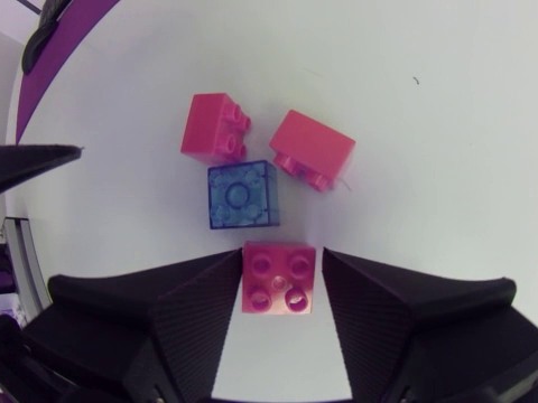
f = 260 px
Q1. Exchanging the outer red brick located at column 213, row 127 with the inner red brick located at column 313, row 148, does the outer red brick located at column 213, row 127 travel toward the image's right or left side?
A1. right

Q2. If your gaze crosses the photo side to side and lands on the inner red brick located at column 313, row 148 earlier than the outer red brick located at column 213, row 127, which edge is it heading toward, left or right?
A2. left

